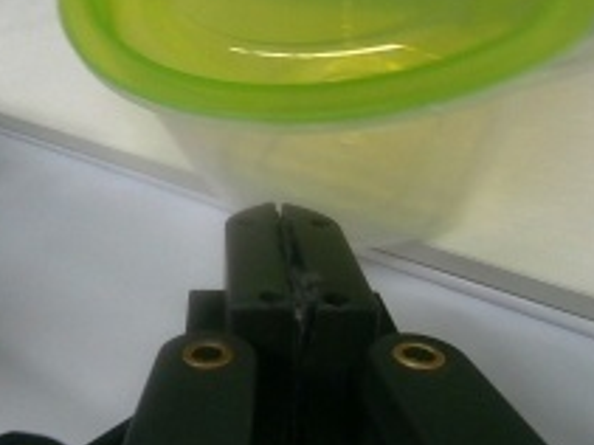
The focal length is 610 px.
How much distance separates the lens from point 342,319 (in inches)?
3.13

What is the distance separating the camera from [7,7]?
237 mm

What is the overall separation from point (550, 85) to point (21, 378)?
15.9cm

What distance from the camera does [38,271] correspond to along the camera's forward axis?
175mm

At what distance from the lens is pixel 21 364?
15.8 cm

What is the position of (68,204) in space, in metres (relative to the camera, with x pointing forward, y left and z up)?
(0.189, 0.074, 0.006)

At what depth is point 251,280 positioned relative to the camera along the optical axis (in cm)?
8.4

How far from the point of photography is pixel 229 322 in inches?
3.12

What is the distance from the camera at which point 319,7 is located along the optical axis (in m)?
0.199

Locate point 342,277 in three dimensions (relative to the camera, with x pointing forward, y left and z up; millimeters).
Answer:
(86, -6, -8)

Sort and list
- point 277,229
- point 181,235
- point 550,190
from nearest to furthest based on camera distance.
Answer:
1. point 277,229
2. point 550,190
3. point 181,235

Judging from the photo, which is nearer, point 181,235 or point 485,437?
point 485,437

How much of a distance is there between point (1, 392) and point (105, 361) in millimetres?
30

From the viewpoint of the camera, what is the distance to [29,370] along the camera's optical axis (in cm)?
15.6

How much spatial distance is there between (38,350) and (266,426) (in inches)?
4.08

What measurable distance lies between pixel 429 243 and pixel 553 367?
0.037 meters

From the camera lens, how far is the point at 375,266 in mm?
159

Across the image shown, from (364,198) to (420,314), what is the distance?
3.1 centimetres

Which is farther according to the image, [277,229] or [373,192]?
[373,192]

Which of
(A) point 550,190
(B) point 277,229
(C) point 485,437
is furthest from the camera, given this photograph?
(A) point 550,190

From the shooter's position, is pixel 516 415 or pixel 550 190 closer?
pixel 516 415

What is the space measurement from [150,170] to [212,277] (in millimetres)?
41

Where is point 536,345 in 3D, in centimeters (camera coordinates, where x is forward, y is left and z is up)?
(14.4, -5.3, -2.7)
